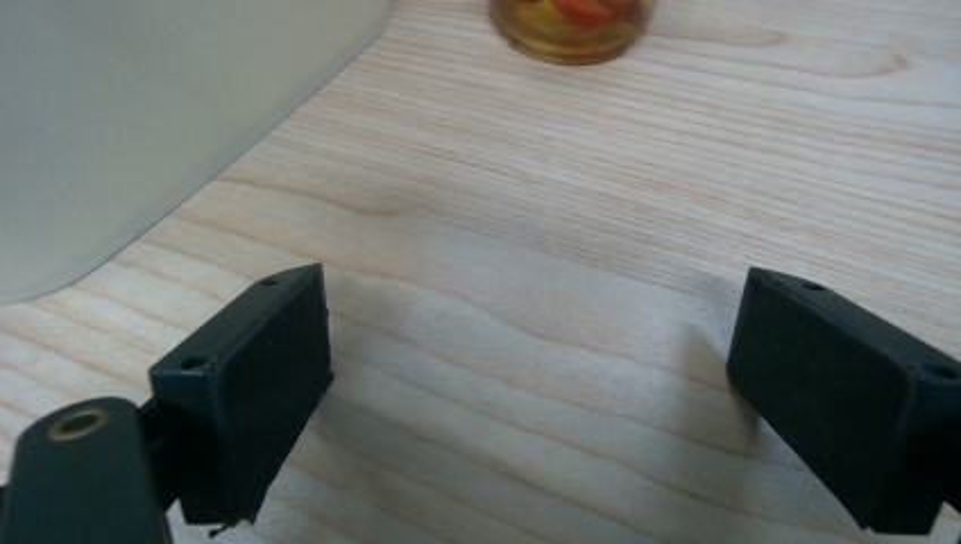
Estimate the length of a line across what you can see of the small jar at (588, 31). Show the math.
Real size ~ 3.8 cm
Edge pixels: (504, 31), (640, 31)
Size in pixels = 640 - 504 = 136 px
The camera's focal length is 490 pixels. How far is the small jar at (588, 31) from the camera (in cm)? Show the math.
Distance from the camera = focal length * real size / size in pixels = 490 * 3.8 / 136 = 13.7 cm
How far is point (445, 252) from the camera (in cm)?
11.4
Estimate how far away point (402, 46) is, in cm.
14.7
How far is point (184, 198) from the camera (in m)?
0.12
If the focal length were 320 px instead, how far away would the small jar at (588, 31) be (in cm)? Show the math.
Distance from the camera = focal length * real size / size in pixels = 320 * 3.8 / 136 = 8.9 cm
